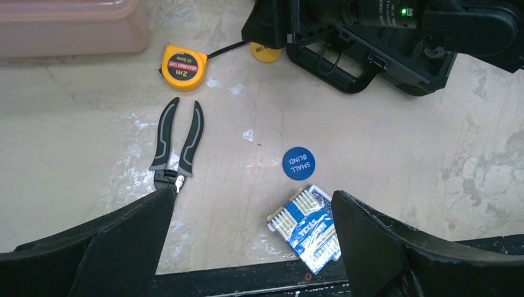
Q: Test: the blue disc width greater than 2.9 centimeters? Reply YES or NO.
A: YES
